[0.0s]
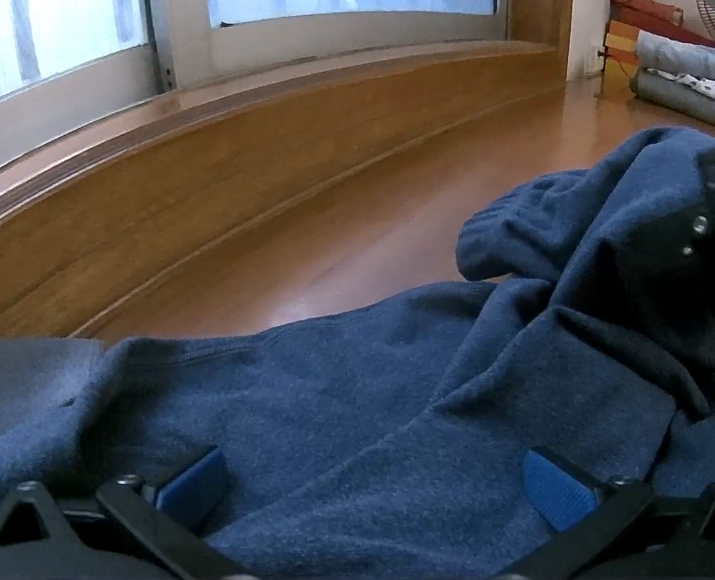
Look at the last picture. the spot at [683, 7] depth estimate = 89 cm
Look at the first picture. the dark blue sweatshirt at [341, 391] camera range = 15 cm
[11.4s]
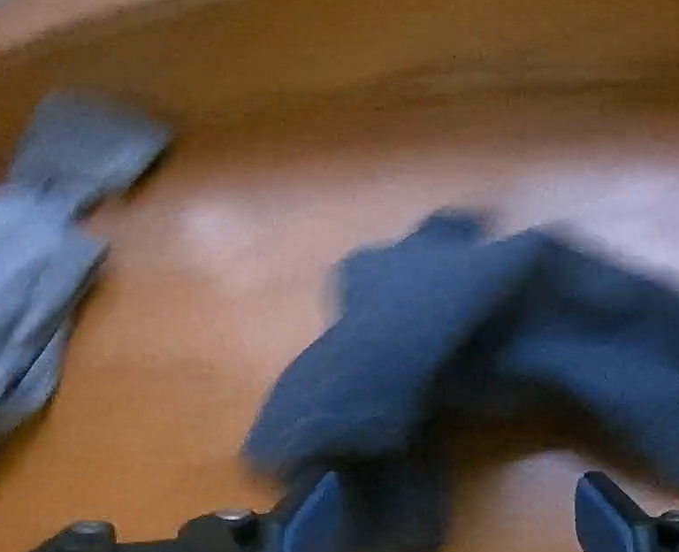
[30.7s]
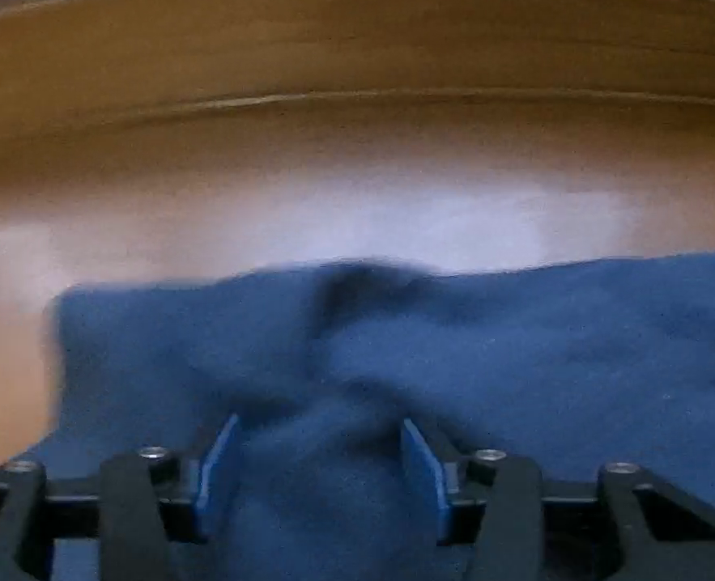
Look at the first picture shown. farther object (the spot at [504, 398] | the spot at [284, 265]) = the spot at [284, 265]
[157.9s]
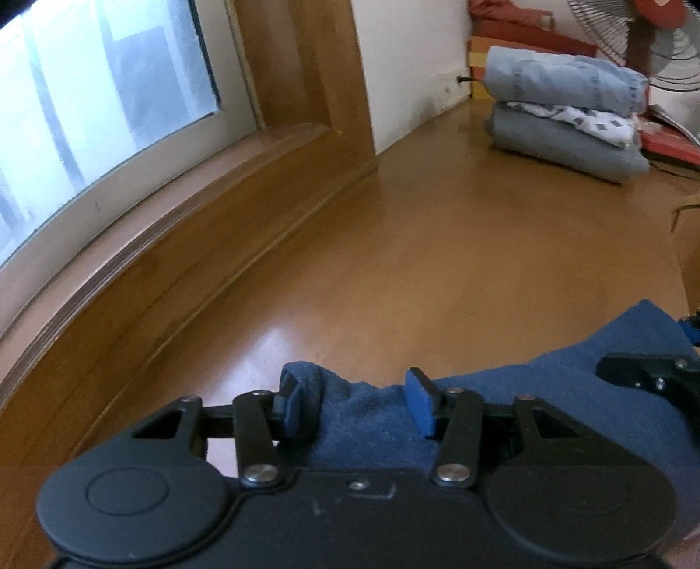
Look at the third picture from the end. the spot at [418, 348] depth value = 18 cm
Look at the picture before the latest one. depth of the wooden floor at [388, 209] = 27 cm
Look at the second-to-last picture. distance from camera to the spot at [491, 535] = 7 cm
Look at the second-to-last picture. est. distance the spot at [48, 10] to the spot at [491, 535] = 32 cm
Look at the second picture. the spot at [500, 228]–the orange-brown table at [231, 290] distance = 13 cm
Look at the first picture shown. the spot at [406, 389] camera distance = 15 cm
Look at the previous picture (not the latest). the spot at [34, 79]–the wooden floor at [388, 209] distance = 22 cm
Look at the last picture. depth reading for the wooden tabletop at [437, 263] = 29 cm
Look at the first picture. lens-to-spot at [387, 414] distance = 14 cm
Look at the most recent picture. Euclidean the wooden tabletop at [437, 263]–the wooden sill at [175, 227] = 23 cm
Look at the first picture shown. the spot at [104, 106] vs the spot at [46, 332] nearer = the spot at [46, 332]
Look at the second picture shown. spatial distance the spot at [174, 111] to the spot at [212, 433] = 21 cm
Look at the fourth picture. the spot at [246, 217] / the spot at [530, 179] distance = 37 cm
